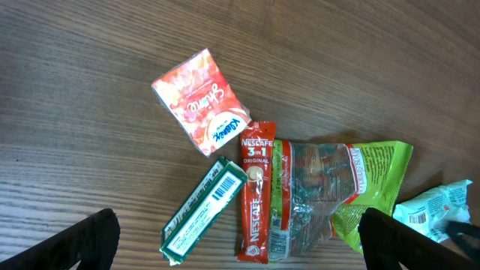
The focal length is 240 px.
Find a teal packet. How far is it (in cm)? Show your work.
Pixel: (222, 183)
Endpoints: (164, 256), (236, 165)
Span in pixels = √((236 − 164)² + (256 − 165)²) = 116 px
Real span ≈ 9.9 cm
Distance from the camera = focal length × real span ÷ span in pixels = 240 × 9.9 ÷ 116 = 20.5 cm
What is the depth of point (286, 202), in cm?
24.8
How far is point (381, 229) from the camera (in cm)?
8.1
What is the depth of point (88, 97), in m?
0.192
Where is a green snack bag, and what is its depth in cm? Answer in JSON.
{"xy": [380, 158], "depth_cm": 25.9}
